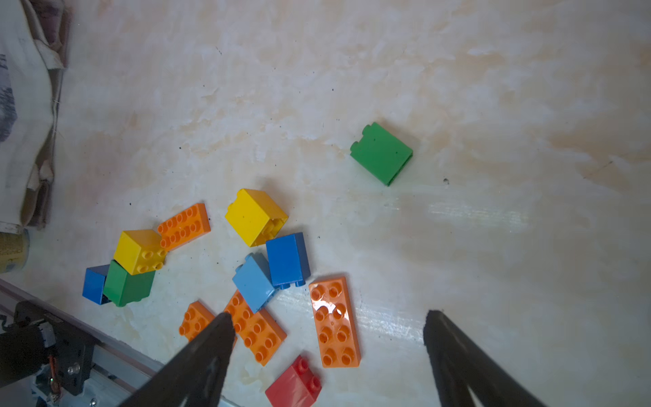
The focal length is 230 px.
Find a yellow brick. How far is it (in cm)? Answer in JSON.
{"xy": [255, 215], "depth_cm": 19.7}
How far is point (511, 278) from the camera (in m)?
0.159
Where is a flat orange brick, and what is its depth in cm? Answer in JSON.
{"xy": [258, 331], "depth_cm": 21.2}
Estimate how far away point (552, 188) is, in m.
0.154
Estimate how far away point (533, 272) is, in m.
0.155
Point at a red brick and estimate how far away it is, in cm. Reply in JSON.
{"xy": [294, 384], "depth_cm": 19.2}
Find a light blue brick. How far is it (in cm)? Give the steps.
Position in the image: (253, 282)
Edge pixels: (244, 262), (268, 300)
Size in pixels = sqrt((268 - 244)**2 + (300 - 262)**2) = 45 px
True size ~ 4.0 cm
Distance from the camera = focal length * true size / size in pixels = 230 * 4.0 / 45 = 20.4 cm
